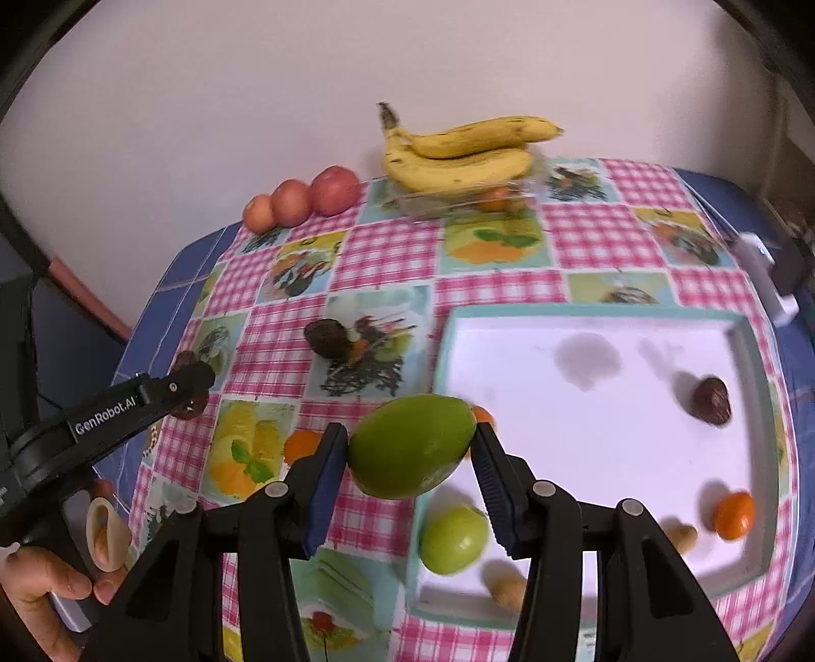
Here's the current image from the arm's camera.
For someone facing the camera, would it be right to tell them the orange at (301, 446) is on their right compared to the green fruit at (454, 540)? yes
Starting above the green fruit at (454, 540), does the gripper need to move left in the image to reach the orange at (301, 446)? yes
